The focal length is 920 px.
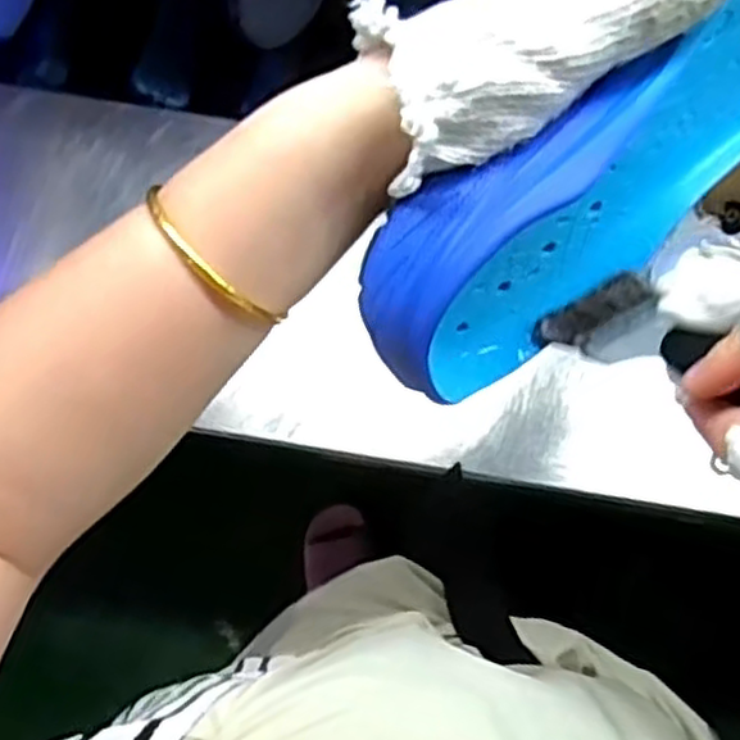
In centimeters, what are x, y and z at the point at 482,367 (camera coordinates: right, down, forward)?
(4.3, 0.0, 34.1)

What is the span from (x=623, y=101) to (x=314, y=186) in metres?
0.099

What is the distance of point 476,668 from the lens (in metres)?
0.282

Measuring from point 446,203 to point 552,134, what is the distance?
39 millimetres

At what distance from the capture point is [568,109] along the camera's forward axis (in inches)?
11.22

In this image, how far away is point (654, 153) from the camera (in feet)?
1.055

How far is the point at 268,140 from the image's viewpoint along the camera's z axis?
0.956 feet

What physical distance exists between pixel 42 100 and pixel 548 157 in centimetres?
58.6

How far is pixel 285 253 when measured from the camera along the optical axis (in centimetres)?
30.2

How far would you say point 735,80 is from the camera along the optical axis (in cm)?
31.8

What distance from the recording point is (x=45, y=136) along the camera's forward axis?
2.477ft

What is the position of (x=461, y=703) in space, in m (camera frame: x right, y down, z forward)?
(0.027, 0.097, 0.259)

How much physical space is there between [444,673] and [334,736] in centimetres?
4.5

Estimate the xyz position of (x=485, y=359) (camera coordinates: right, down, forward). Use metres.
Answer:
(0.045, -0.003, 0.344)

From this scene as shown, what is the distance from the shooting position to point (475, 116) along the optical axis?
275mm

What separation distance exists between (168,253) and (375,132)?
0.075m

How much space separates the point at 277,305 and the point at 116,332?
0.053m

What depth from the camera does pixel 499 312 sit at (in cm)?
34.3
